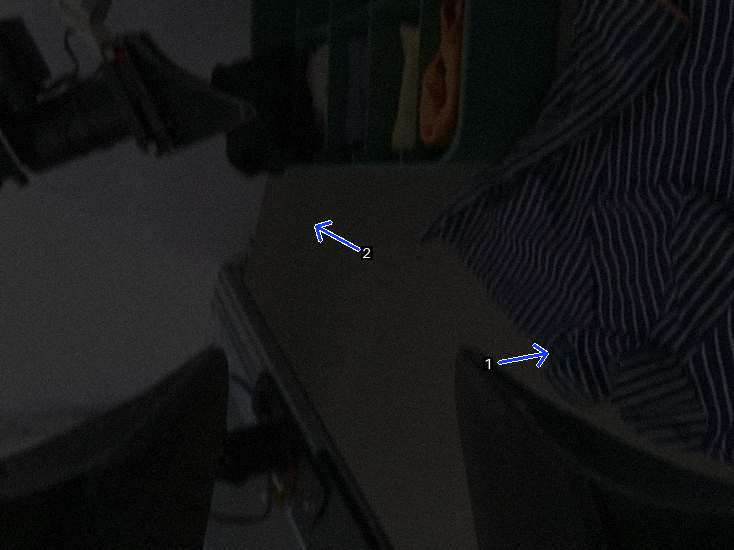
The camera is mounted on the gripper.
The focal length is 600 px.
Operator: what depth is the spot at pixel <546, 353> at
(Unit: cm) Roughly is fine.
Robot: 38 centimetres.
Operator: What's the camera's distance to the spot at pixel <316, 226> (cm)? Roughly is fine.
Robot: 66 centimetres.
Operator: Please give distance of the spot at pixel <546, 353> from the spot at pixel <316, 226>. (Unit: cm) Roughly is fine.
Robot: 34 centimetres.
